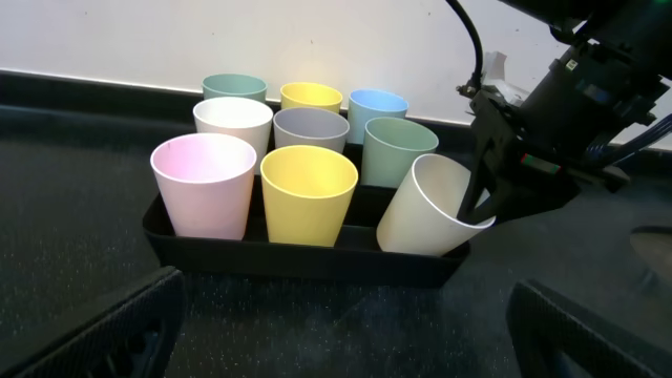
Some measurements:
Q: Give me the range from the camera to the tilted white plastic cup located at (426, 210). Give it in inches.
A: 10.0 in.
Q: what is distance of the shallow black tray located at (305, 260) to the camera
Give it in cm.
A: 26.9 cm.
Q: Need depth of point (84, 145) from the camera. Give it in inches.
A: 16.9 in.
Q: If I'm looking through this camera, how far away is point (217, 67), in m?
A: 0.485 m.
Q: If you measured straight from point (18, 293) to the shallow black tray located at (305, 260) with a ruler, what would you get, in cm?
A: 20.8 cm.
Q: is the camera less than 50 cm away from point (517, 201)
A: Yes.
